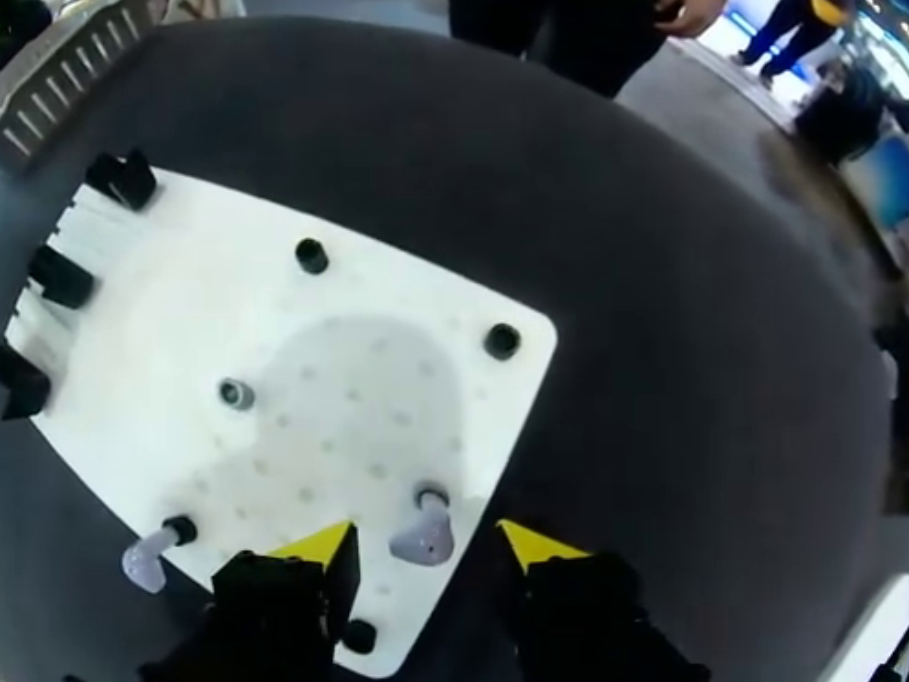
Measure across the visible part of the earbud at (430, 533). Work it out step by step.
True span ≈ 1.3 cm
Edge pixels: (411, 521), (452, 547)
Apparent span = sqrt((452 - 411)^2 + (547 - 521)^2) = 49 px
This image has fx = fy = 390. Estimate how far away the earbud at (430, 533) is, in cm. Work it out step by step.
Distance = focal length * true span / apparent span = 390 * 1.3 / 49 = 10.3 cm
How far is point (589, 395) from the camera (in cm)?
14.8
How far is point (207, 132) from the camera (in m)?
0.158
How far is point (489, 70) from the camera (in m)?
0.177
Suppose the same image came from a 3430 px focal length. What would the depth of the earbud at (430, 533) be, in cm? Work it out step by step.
Distance = focal length * true span / apparent span = 3430 * 1.3 / 49 = 91.0 cm
